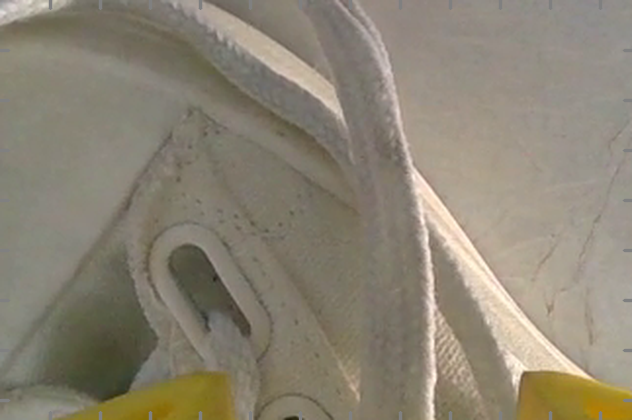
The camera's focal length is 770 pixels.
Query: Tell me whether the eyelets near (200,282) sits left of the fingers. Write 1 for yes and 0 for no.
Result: 1
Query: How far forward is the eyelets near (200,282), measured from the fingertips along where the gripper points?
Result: 28mm
